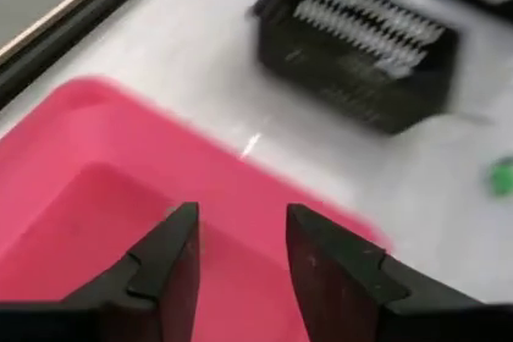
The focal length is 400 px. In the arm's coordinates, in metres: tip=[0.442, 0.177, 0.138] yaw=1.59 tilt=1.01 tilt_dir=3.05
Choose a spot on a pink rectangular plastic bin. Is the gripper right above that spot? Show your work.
Pink rectangular plastic bin: pixel (40, 215)
Going straight down, the gripper lands at: (189, 332)
Offset right in the picture ≈ -0.089 m
Offset up in the picture ≈ 0.059 m
Picture right, in the arm's axes = (cos(yaw), sin(yaw)) = (cos(1.59), sin(1.59)) = (-0.019, 1.000)
Picture up, in the arm's axes = (-sin(yaw), cos(yaw)) = (-1.000, -0.019)
Move = offset right × picture right + offset up × picture up = -0.089 × (-0.019, 1.000) + 0.059 × (-1.000, -0.019) = (-0.057, -0.090) m
Target = tip + move = (0.442, 0.177) + (-0.057, -0.090) = (0.385, 0.087) m
Length of the move = √((-0.057)² + (-0.090)²) = 0.107 m
Lined up (within 0.02 m)? 0.107 ≥ 0.02, so no
